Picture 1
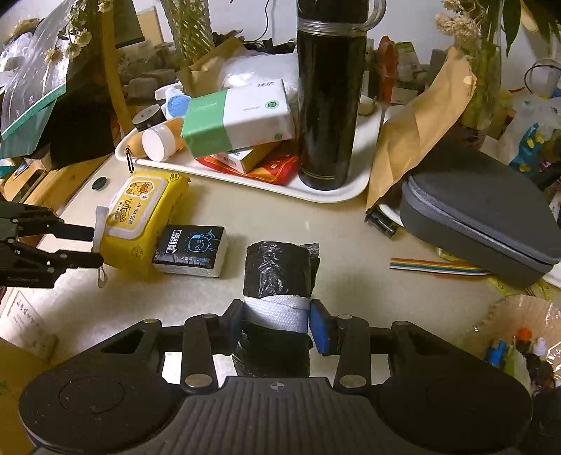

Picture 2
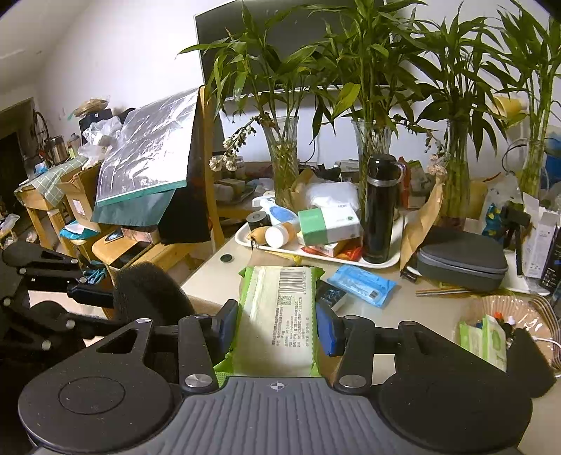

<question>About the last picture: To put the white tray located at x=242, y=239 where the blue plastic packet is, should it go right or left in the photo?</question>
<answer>right</answer>
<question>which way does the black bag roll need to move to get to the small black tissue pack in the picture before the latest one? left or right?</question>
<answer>left</answer>
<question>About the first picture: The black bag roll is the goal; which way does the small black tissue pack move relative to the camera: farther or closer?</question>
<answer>closer</answer>
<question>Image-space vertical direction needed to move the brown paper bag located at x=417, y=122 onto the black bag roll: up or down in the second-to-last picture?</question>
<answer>down</answer>
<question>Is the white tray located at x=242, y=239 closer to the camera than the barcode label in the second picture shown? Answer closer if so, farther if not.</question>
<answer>farther</answer>
